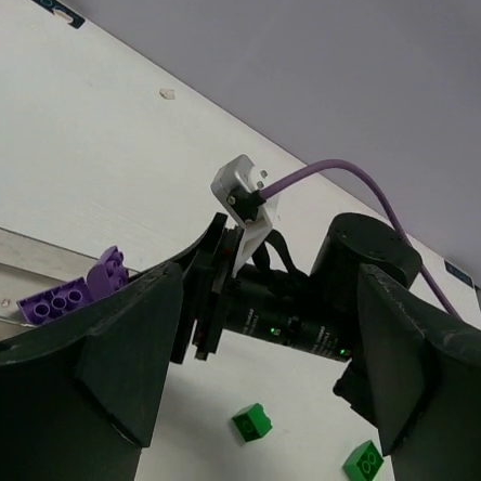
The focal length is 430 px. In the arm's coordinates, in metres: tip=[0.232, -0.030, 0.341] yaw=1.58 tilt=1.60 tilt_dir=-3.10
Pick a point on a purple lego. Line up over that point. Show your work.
Purple lego: pixel (107, 275)
Spot straight below the gripper: (21, 454)
Error right in the picture ≈ -0.006 m, ignoring height (the point only appears right of the landing spot because of the viewpoint)
Error up in the picture ≈ 0.111 m
Picture right, in the arm's axes = (cos(yaw), sin(yaw)) = (cos(1.58), sin(1.58)) = (-0.009, 1.000)
Picture up, in the arm's axes = (-sin(yaw), cos(yaw)) = (-1.000, -0.009)
Move = error right × picture right + error up × picture up = -0.006 × (-0.009, 1.000) + 0.111 × (-1.000, -0.009) = (-0.111, -0.007) m
New position = tip + move = (0.232, -0.030) + (-0.111, -0.007) = (0.121, -0.037) m
Length of the move = √((-0.111)² + (-0.007)²) = 0.111 m
Lined up before moving (within 0.02 m)? 0.111 ≥ 0.02, so no
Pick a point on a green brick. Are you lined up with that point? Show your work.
Green brick: pixel (251, 421)
Spot straight below the gripper: (21, 454)
Error right in the picture ≈ 0.201 m
Error up in the picture ≈ 0.057 m
Picture right, in the arm's axes = (cos(yaw), sin(yaw)) = (cos(1.58), sin(1.58)) = (-0.009, 1.000)
Picture up, in the arm's axes = (-sin(yaw), cos(yaw)) = (-1.000, -0.009)
Move = error right × picture right + error up × picture up = 0.201 × (-0.009, 1.000) + 0.057 × (-1.000, -0.009) = (-0.059, 0.200) m
New position = tip + move = (0.232, -0.030) + (-0.059, 0.200) = (0.173, 0.170) m
Length of the move = √((-0.059)² + 0.200²) = 0.209 m
Lined up (within 0.02 m)? 0.209 ≥ 0.02, so no
